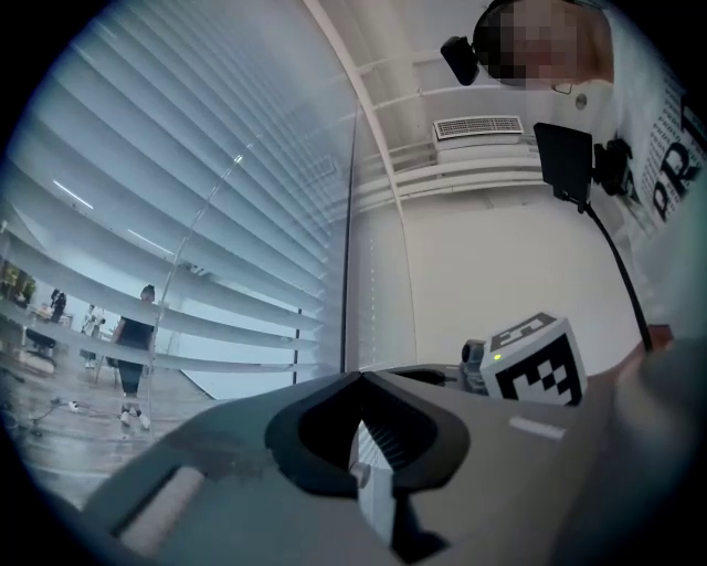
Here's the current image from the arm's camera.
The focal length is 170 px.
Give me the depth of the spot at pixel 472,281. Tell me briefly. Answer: About 1.46 m.
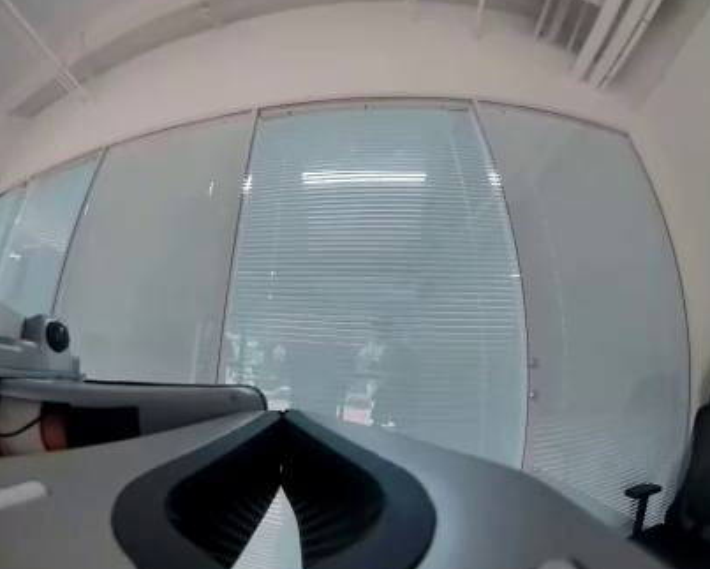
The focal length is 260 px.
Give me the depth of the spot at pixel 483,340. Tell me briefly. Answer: About 0.99 m.
